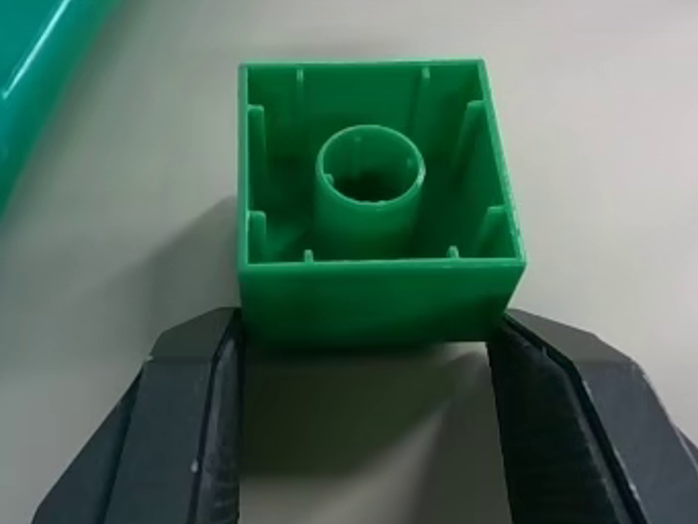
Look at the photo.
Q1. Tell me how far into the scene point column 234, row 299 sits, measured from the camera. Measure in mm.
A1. About 107 mm from the camera.

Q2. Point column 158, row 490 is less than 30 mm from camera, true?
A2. No.

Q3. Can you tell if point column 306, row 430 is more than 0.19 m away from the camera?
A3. No.

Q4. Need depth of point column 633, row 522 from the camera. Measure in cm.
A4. The camera is 6.2 cm from point column 633, row 522.

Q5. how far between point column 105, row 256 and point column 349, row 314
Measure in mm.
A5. Looks like 38 mm.

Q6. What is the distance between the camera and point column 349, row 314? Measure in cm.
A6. 8.9 cm, roughly.

